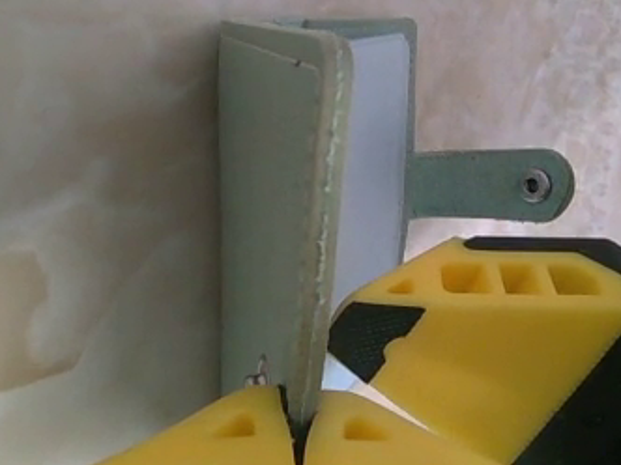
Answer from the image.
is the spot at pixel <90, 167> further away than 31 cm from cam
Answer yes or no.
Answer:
no
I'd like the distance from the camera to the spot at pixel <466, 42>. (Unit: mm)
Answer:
It's roughly 254 mm from the lens.
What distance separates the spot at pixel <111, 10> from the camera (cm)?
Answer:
Its depth is about 12.1 cm.
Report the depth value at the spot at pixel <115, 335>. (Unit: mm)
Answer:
Somewhere near 139 mm.
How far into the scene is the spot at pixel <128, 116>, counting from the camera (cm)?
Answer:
The depth is 13.0 cm.
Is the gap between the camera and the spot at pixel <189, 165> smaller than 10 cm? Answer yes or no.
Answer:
no
